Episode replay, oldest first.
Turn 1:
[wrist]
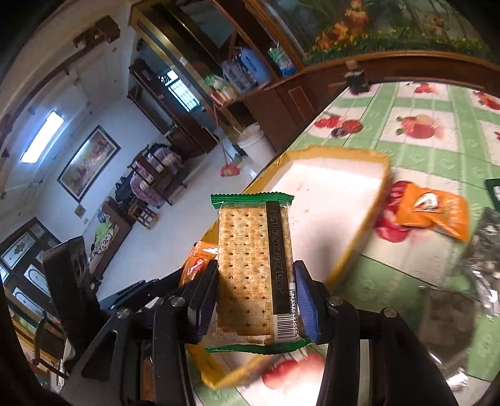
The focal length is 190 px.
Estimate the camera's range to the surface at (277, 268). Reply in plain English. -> The camera depth at the surface at (277, 268) is 10.8 cm.
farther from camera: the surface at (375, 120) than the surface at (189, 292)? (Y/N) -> Y
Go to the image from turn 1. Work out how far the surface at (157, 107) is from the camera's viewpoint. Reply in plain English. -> Relative to the camera, the surface at (157, 107) sits at a depth of 359.8 cm.
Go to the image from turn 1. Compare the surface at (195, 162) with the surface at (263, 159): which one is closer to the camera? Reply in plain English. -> Weighing the surface at (195, 162) against the surface at (263, 159) for camera distance, the nearer is the surface at (263, 159).
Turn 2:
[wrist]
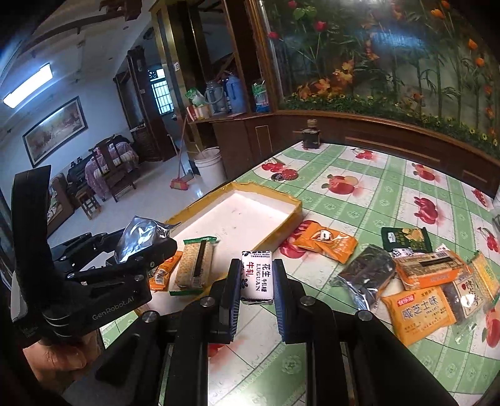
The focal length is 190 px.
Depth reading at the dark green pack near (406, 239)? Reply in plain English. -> The range from the camera to the dark green pack near (406, 239) is 23.3 cm.
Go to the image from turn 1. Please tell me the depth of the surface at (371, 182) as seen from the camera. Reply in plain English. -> The surface at (371, 182) lies at roughly 20.7 cm from the camera.
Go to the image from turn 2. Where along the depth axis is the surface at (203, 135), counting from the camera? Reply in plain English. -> Along the camera's viewing axis, the surface at (203, 135) is 198.6 cm out.
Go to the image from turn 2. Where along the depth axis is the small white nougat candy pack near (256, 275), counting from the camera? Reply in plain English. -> The distance from the camera to the small white nougat candy pack near (256, 275) comes out to 10.9 cm.
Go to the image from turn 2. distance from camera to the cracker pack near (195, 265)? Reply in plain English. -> The cracker pack near (195, 265) sits 26.7 cm from the camera.
